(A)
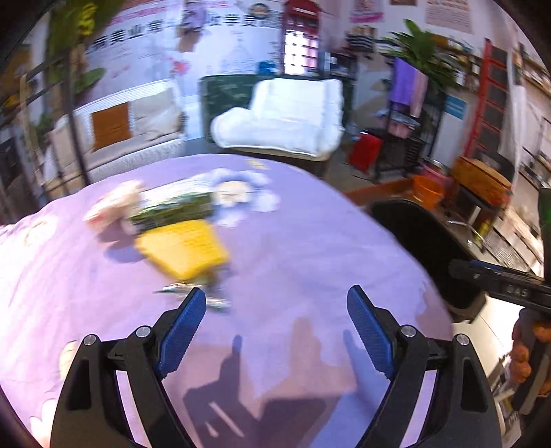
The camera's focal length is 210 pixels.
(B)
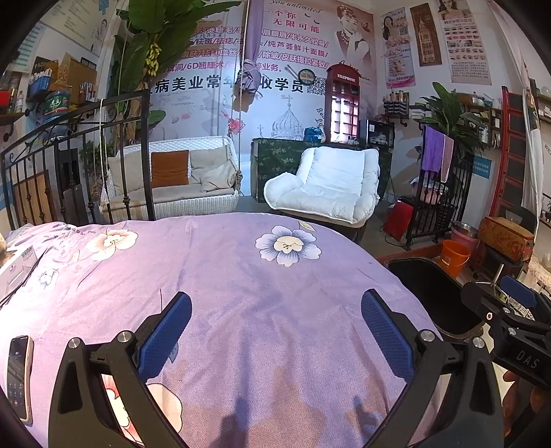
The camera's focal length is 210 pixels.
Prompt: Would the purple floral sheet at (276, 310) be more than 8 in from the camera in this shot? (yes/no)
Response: Yes.

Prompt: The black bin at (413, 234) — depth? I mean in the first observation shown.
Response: It's roughly 16.8 in from the lens.

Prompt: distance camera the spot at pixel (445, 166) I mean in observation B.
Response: Estimated at 48.5 in.

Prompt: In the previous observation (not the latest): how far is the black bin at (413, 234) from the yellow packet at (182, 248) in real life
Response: Close to 18.8 in.

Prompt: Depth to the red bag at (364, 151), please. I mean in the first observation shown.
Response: The camera is 59.2 in from the red bag at (364, 151).

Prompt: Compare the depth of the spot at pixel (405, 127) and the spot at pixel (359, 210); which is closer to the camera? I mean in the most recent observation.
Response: The spot at pixel (359, 210) sits closer.

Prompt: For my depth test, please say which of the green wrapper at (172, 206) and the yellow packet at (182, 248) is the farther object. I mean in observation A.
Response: It's the green wrapper.

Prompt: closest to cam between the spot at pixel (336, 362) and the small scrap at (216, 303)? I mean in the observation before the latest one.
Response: Going with the spot at pixel (336, 362).

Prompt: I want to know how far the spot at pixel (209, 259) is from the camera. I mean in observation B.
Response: Close to 15.6 in.

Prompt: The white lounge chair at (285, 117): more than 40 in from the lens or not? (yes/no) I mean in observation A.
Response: Yes.

